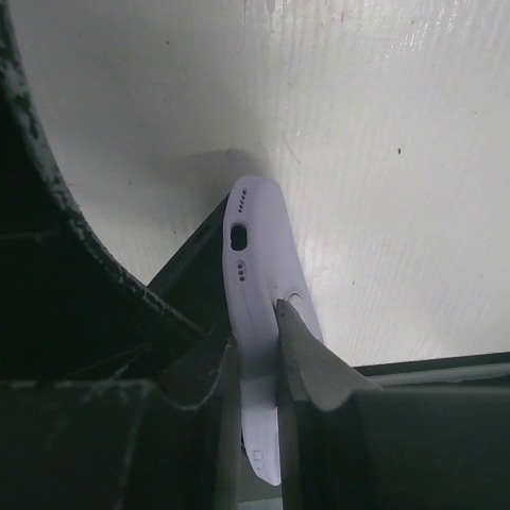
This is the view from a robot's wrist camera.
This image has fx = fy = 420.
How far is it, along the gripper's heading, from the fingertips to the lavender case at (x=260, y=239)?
About 7mm.
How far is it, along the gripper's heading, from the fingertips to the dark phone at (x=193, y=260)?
About 6mm.
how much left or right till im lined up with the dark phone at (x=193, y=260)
Left 22mm.
